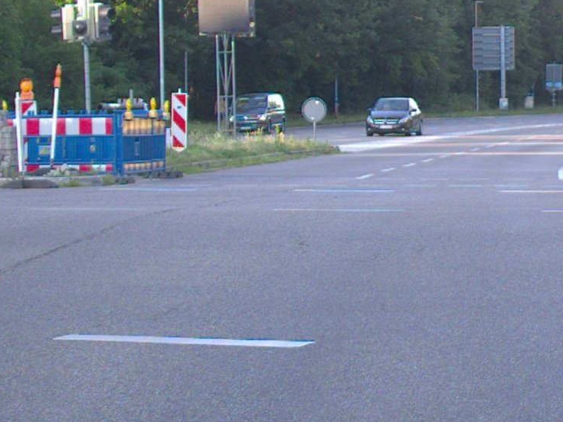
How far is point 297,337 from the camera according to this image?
570 inches

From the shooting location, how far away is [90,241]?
2257cm

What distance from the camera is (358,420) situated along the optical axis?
36.5 ft

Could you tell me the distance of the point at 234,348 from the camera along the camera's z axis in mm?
14000
